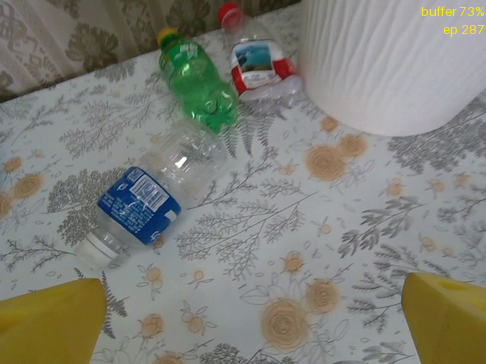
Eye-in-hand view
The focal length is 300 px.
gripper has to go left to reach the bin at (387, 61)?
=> No.
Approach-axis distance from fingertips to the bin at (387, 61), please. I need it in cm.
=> 20.7 cm.
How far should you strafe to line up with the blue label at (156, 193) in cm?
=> 7.9 cm left.
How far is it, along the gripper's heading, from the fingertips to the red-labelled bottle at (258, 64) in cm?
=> 30.8 cm.
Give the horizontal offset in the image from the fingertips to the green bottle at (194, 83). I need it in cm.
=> 5.8 cm left.
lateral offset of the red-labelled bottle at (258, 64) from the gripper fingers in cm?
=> 1.2 cm right.
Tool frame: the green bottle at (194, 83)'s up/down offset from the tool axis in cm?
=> 2.9 cm up.
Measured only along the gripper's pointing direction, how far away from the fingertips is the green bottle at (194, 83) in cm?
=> 26.3 cm.
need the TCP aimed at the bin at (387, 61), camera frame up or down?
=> Up.
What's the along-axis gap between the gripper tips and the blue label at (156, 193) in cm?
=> 15.5 cm.
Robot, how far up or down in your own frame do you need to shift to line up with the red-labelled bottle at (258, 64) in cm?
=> 4.5 cm up.
